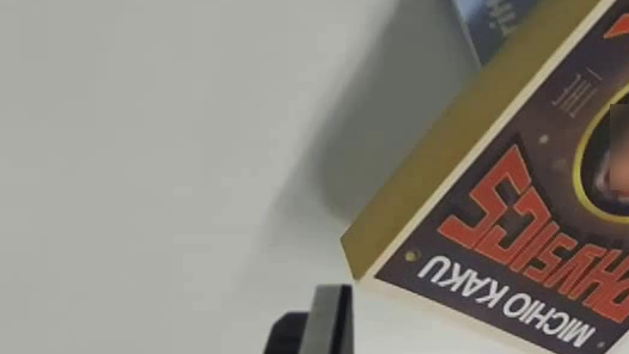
Please report the distance between the lens and the surface at x=206, y=81. I need it in millimetres.
275
How far is the surface at x=144, y=68 from the surface at x=556, y=52? I need it in millimetres.
129
depth of the surface at x=556, y=52
I need it in millimetres.
238
Can you measure the surface at x=41, y=280 to the surface at x=228, y=168? I need it in millimetres.
78
How far into the scene is the surface at x=41, y=280, counting from the camera? I need it in millimetres.
299
Depth of the surface at x=25, y=240 from the viewer? I need it in millimetres.
292
